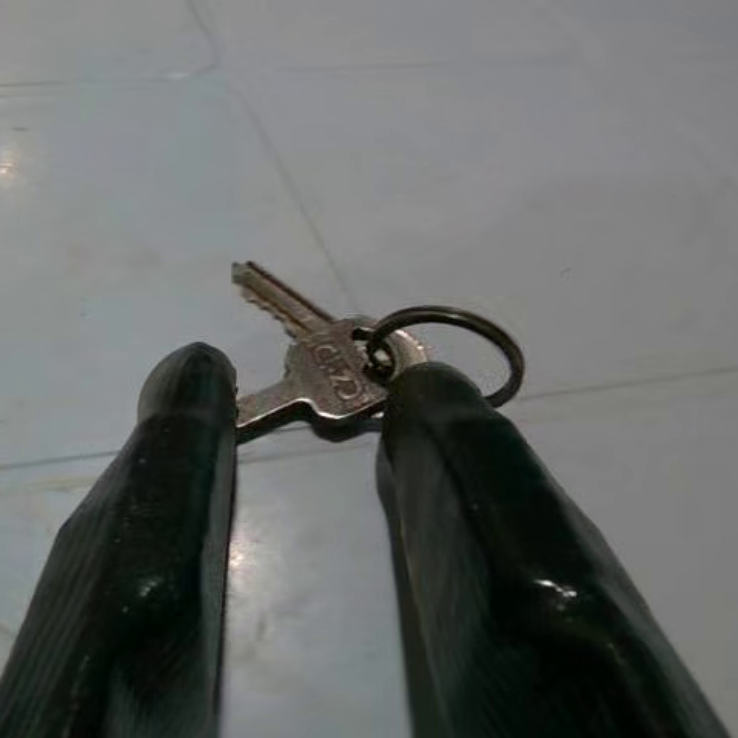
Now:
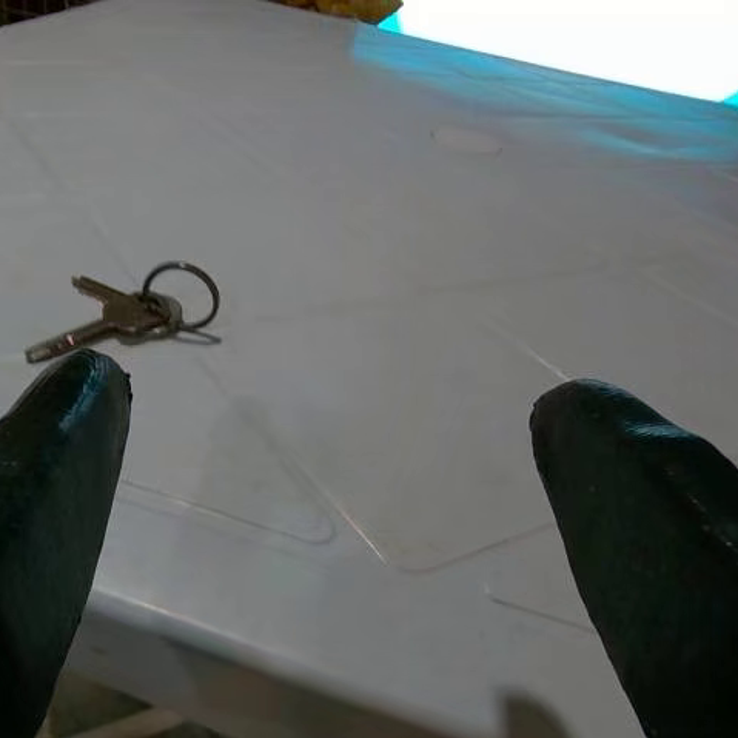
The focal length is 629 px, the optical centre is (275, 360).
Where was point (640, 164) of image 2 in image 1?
out of view
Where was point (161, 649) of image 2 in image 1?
out of view
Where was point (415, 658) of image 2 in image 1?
out of view
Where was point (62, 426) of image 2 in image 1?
on the gripper
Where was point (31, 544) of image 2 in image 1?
on the gripper
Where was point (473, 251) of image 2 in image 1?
out of view
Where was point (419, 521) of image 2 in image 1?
out of view
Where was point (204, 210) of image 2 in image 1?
[459, 119]
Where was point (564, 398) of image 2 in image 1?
on the gripper
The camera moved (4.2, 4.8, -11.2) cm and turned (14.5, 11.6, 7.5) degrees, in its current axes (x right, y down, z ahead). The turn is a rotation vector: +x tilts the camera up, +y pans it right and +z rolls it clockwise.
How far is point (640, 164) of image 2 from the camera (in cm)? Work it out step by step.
In image 1: out of view, so can't triangulate
Depth ~ 45.1 cm
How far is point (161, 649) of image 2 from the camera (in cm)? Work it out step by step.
In image 1: out of view, so can't triangulate
Depth ~ 14.0 cm
